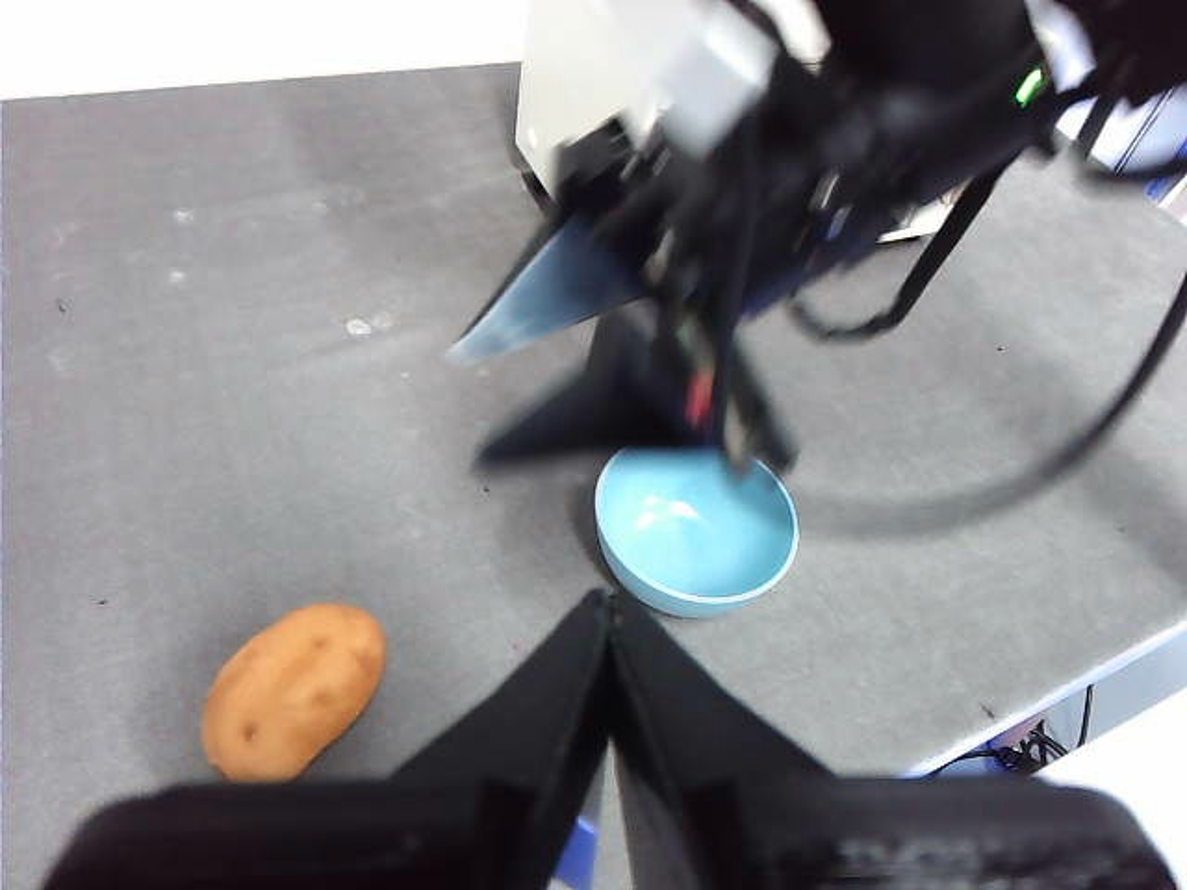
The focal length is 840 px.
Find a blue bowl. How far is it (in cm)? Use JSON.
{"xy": [694, 529], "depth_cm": 53.7}
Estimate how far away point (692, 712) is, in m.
0.090
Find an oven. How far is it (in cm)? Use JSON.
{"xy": [574, 84], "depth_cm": 62.3}
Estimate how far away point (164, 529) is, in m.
0.489
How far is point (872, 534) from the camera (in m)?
0.568
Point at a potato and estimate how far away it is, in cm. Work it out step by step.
Pixel: (293, 690)
Opposite edges: (244, 643), (339, 737)
Size in the image = √((339 - 244)² + (737 - 643)²) = 134 px
Real size ≈ 6.3 cm
Distance = focal length × real size / size in the image = 840 × 6.3 / 134 = 39.5 cm
